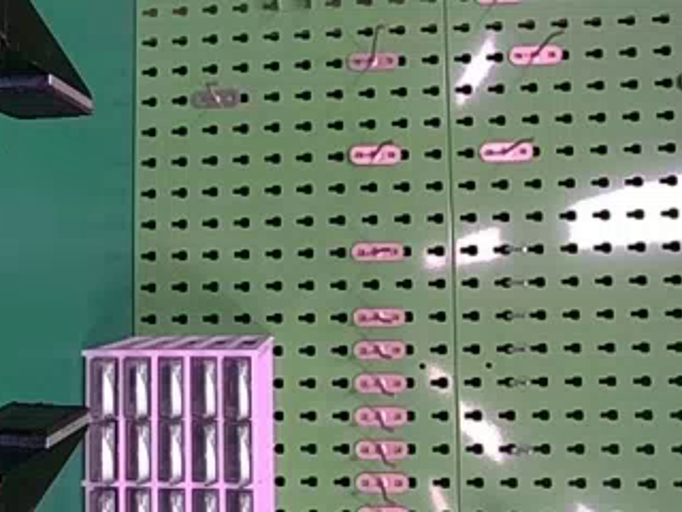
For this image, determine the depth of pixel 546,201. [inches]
That's 28.6 inches.

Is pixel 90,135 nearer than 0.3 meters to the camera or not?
Nope.

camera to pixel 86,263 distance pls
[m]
About 0.556 meters from the camera.

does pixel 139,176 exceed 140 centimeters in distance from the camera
Nope.

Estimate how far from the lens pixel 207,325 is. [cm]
Maybe 70.0 centimeters.

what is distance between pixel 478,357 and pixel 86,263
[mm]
It's about 570 millimeters.

